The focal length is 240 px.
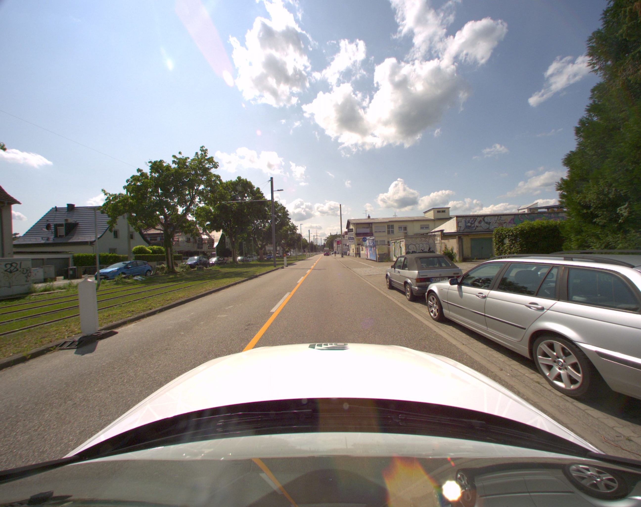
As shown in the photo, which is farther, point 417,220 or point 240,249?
point 240,249

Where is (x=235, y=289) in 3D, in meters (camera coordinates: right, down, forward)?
(-4.26, 1.73, 11.38)

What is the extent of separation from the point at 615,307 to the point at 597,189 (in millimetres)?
7986

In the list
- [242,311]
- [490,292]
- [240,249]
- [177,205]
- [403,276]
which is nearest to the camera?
[490,292]

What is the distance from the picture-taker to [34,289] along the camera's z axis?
37.2ft

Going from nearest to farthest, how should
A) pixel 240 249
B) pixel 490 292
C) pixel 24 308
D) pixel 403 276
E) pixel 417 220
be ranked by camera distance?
1. pixel 490 292
2. pixel 403 276
3. pixel 24 308
4. pixel 417 220
5. pixel 240 249

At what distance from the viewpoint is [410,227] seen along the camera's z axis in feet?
171

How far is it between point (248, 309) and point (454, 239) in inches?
811

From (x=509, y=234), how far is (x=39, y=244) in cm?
4834

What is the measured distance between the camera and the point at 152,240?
1790 inches

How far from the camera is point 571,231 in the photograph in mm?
8800

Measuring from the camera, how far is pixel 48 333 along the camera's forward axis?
542cm

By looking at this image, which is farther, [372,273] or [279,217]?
[279,217]

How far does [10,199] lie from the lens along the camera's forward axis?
792 inches

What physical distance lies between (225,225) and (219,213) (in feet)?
6.85

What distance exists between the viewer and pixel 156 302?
8.34 meters

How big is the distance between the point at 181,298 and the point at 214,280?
6.62m

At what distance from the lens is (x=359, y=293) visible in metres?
8.67

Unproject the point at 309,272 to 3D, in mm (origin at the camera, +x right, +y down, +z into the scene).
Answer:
(-1072, 1465, 17180)

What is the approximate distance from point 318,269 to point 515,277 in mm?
17148

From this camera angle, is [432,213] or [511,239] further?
[432,213]

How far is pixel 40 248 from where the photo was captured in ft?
97.3

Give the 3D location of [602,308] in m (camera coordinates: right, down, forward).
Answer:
(2.63, 0.53, 2.27)
